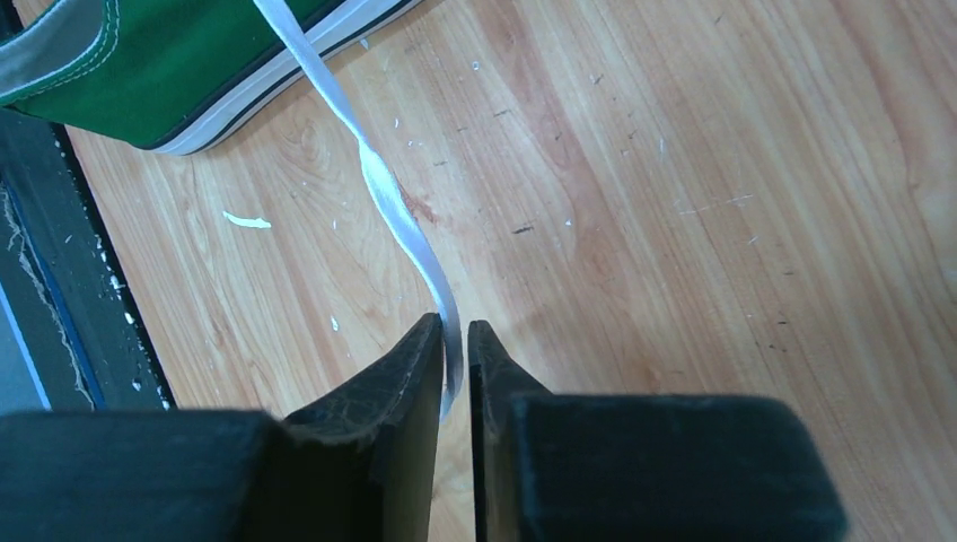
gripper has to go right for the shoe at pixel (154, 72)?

No

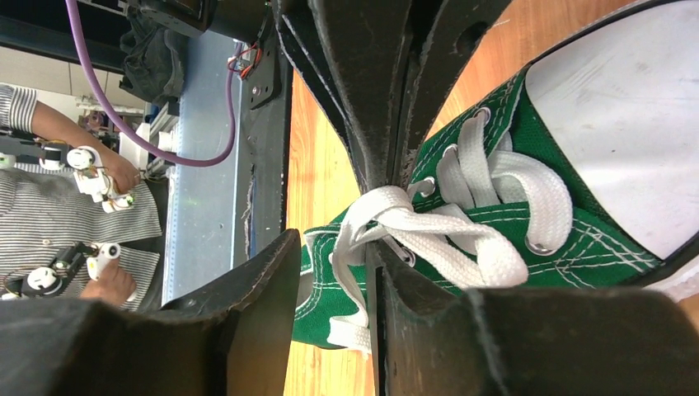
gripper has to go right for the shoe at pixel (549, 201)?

Yes

